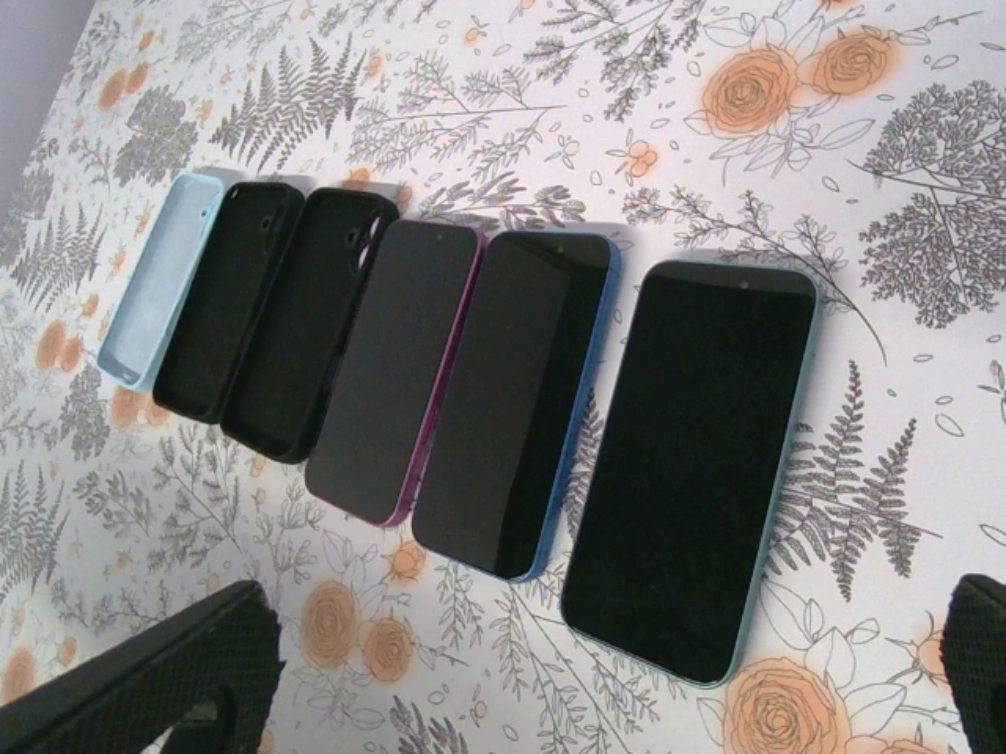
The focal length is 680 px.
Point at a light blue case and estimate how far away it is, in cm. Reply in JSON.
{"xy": [131, 354], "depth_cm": 46.2}
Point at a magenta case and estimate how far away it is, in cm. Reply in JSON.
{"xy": [371, 451], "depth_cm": 32.1}
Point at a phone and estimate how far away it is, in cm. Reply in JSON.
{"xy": [700, 423], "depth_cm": 24.3}
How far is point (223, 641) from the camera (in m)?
0.08
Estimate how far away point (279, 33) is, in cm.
47.7
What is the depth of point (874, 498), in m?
0.22
